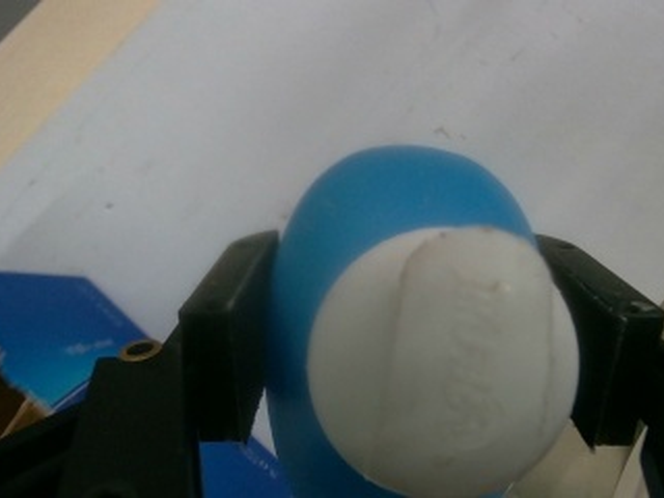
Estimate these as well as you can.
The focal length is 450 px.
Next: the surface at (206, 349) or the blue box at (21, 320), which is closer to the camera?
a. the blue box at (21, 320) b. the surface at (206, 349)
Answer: b.
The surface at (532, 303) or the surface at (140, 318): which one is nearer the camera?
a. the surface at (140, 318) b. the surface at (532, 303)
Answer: b.
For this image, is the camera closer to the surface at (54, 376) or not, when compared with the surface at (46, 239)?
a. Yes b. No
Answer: a.
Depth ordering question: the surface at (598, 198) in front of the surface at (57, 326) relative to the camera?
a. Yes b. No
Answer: b.
